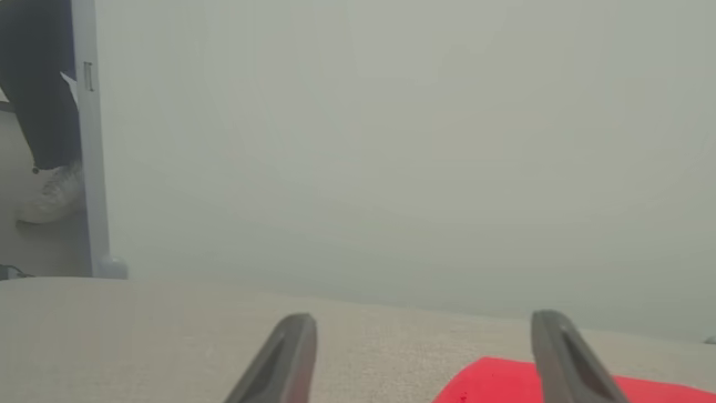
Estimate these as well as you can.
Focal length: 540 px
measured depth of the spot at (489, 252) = 80 centimetres
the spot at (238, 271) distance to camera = 84 centimetres
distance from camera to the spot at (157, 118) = 79 centimetres
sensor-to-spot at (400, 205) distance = 79 centimetres
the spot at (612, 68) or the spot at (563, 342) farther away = the spot at (612, 68)
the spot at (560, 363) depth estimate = 8 centimetres
